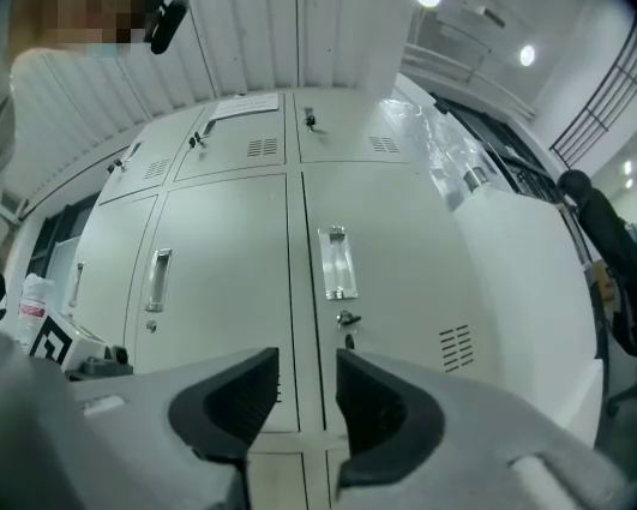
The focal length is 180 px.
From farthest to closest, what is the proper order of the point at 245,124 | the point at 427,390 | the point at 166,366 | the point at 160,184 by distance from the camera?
the point at 245,124 > the point at 160,184 > the point at 166,366 > the point at 427,390

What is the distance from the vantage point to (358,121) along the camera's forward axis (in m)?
0.447

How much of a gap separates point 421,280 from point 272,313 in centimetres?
23.2

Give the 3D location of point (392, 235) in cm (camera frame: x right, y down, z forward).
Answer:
(12.6, -3.3, 29.7)

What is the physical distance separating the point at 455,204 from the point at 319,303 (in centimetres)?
37.6

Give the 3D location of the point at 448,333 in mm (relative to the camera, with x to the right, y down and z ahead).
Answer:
(199, 117, 235)

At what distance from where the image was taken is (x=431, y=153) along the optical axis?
452 mm

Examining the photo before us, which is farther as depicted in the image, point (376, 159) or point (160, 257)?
point (376, 159)

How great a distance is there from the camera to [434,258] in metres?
0.285

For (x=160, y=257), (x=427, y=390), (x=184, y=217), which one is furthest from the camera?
(x=184, y=217)

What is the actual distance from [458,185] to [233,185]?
53.8 centimetres

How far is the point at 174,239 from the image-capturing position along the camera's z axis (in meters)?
0.272

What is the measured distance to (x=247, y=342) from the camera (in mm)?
217

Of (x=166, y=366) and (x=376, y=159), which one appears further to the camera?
(x=376, y=159)

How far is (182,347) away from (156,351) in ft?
0.174

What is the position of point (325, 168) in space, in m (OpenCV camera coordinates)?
(0.016, -0.178, 0.354)

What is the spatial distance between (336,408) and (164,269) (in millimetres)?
338

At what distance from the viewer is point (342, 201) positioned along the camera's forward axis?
321 mm

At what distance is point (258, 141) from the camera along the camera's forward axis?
1.277 ft

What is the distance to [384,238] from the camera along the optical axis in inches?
11.57

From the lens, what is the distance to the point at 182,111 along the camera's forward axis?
0.490 m

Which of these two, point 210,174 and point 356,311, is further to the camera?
point 210,174

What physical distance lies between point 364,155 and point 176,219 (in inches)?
16.48
